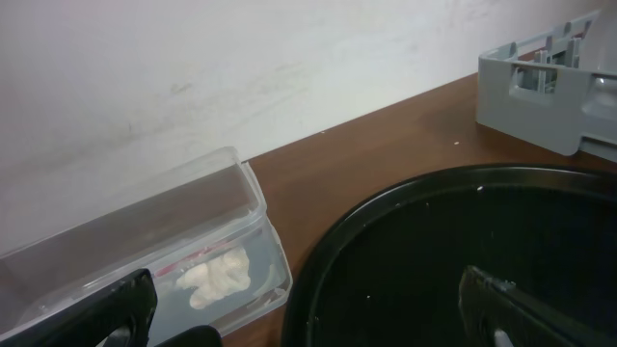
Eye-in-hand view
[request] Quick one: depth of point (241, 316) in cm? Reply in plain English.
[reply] Roughly 29.5 cm from the viewpoint.
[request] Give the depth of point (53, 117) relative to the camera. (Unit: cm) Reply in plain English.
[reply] It's about 51.7 cm away.
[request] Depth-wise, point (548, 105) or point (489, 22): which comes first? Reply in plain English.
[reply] I'd say point (548, 105).
